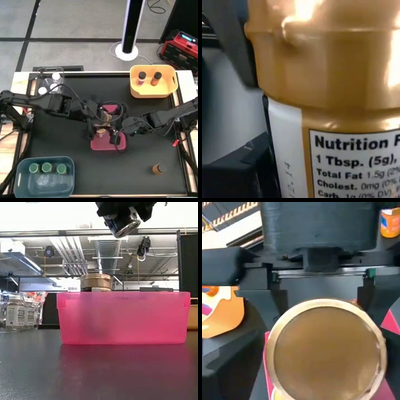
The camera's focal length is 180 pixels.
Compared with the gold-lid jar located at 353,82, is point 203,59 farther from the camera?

yes

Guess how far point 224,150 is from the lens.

approximately 325 mm

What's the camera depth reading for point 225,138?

approximately 340 mm

